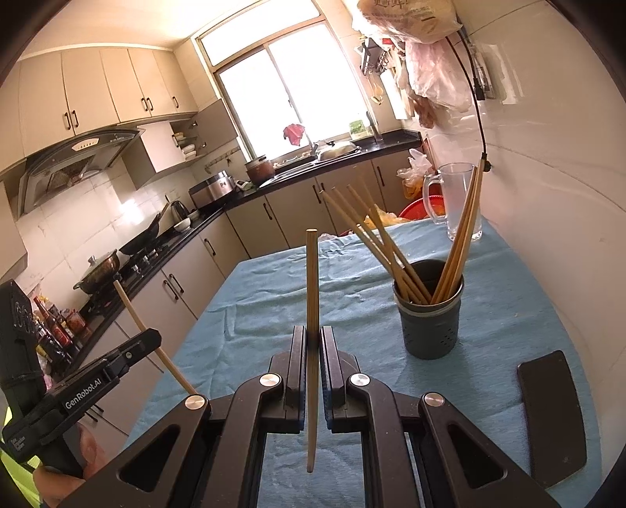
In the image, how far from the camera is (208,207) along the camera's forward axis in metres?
1.64

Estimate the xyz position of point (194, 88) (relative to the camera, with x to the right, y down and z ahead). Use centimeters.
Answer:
(-106.4, -169.5, 156.8)

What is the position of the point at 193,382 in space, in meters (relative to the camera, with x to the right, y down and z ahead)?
(-0.207, 0.201, 0.364)

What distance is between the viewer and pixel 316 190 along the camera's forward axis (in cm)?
146.9

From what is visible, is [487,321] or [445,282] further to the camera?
[487,321]

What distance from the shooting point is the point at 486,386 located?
0.19m

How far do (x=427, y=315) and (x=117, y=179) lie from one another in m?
2.01

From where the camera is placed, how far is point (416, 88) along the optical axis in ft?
1.56

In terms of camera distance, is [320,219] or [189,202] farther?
[189,202]

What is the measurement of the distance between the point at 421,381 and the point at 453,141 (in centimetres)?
87.0

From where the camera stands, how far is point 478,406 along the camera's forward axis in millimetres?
178

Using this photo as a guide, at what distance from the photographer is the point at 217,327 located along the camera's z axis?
1.589ft

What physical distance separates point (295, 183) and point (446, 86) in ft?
3.76

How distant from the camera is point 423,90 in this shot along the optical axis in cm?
46.2

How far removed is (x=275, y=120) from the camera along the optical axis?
1796mm

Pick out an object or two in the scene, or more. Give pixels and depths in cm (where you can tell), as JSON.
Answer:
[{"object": "black phone", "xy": [553, 414]}, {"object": "cup", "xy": [430, 320], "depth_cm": 21.7}, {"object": "blue tablecloth", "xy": [274, 297], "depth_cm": 50.0}, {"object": "clear glass jug", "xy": [458, 199]}]

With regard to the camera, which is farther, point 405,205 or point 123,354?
point 405,205

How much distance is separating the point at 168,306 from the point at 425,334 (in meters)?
1.20
